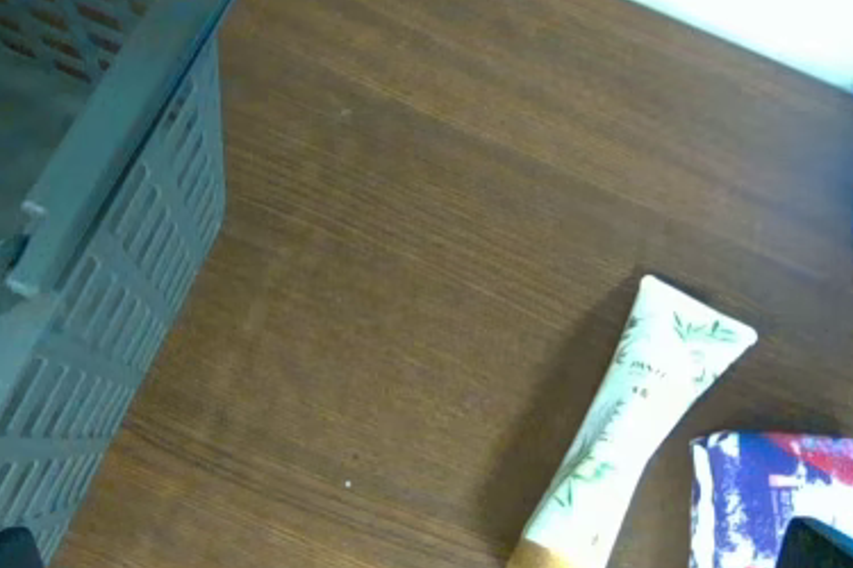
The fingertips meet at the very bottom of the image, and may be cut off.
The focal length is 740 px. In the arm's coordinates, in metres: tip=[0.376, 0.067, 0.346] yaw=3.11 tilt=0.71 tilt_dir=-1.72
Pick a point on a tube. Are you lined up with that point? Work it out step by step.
Tube: pixel (678, 346)
Where the gripper would land if lowered straight down: (352, 507)
Error right in the picture ≈ 0.197 m
Error up in the picture ≈ 0.096 m
Picture right, in the arm's axes = (cos(yaw), sin(yaw)) = (cos(3.11), sin(3.11)) = (-1.000, 0.032)
Picture up, in the arm's axes = (-sin(yaw), cos(yaw)) = (-0.032, -1.000)
Move = error right · picture right + error up · picture up = 0.197 · (-1.000, 0.032) + 0.096 · (-0.032, -1.000) = (-0.200, -0.090) m
Target = tip + move = (0.376, 0.067) + (-0.200, -0.090) = (0.176, -0.023) m
Distance to move = √((-0.200)² + (-0.090)²) = 0.219 m
Lined up (within 0.02 m)? 0.219 ≥ 0.02, so no
